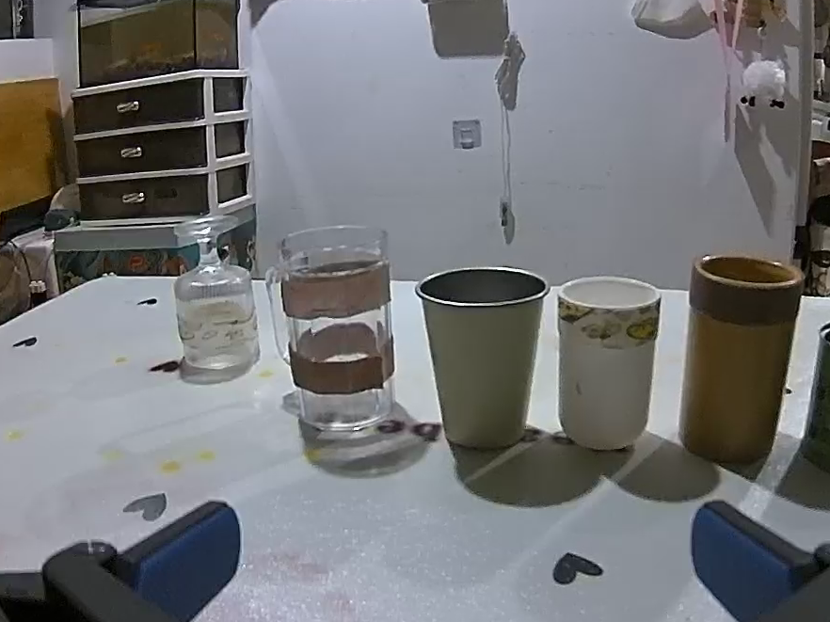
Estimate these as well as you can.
Question: Which way should the white patterned cup at pixel 605,315 slide to reach the farther side edge of the photo, left or right?
Answer: left

Question: If the image is rotated 180 degrees, which side of the white patterned cup at pixel 605,315 does the grey cup at pixel 480,311 end up on: right or left?
Answer: right

